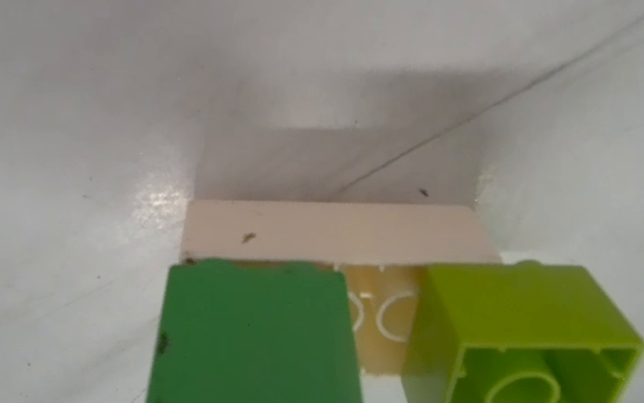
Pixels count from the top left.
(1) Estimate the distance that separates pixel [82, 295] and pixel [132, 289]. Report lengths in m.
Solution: 0.013 meters
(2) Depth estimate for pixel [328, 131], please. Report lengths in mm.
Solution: 113 millimeters
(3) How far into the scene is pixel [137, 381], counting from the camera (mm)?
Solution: 146 millimeters
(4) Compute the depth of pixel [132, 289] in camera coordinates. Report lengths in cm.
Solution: 12.9 centimeters
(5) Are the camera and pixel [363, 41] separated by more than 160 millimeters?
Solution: no
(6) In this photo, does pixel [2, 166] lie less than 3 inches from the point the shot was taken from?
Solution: no
